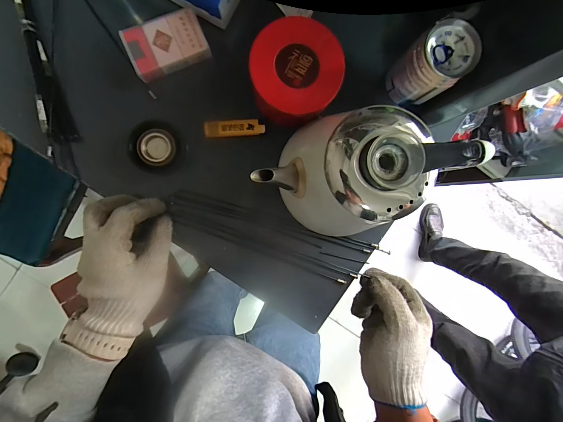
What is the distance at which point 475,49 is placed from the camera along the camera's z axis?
0.905 ft

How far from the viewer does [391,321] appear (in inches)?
12.46

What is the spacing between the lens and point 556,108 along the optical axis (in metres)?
0.62

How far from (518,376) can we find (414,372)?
20.39 inches

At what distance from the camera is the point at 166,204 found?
34.5cm

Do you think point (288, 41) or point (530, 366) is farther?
point (530, 366)

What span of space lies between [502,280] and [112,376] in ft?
3.53

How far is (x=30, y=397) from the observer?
258mm

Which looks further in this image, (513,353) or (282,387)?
(513,353)

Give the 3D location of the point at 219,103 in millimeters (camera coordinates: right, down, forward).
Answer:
(-100, -174, 435)

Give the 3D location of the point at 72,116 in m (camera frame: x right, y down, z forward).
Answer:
(-0.263, -0.119, 0.337)

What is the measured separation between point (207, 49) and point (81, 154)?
207mm

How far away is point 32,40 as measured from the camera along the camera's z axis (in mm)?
316

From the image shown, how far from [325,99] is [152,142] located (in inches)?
8.24

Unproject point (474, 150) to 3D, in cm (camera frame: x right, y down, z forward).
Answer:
(14.5, -4.6, 20.7)

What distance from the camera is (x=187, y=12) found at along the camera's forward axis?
0.32 metres

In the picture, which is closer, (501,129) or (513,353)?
(501,129)

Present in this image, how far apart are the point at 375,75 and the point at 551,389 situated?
689 millimetres

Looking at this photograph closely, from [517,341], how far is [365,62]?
5.320 ft

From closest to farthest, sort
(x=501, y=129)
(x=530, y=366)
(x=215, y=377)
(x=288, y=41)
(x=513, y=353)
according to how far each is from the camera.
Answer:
(x=288, y=41) → (x=215, y=377) → (x=530, y=366) → (x=501, y=129) → (x=513, y=353)

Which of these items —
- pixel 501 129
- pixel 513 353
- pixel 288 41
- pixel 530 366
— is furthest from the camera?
pixel 513 353

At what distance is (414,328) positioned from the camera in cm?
31.0

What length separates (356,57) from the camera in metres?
0.41
